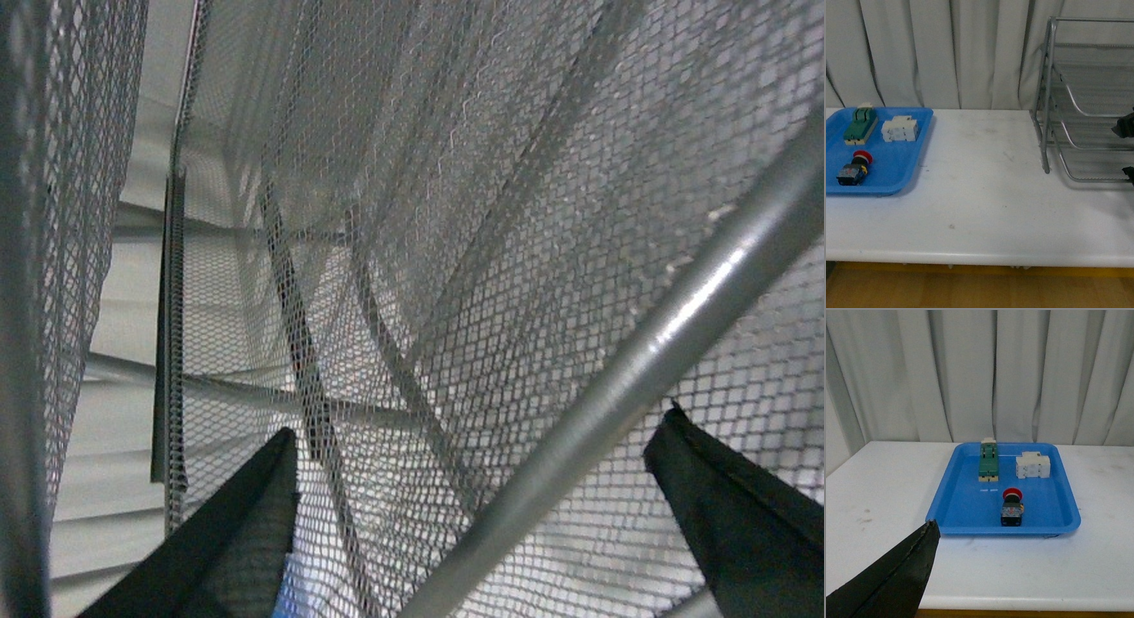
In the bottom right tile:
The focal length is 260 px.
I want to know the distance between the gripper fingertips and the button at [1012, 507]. ~13.7 in
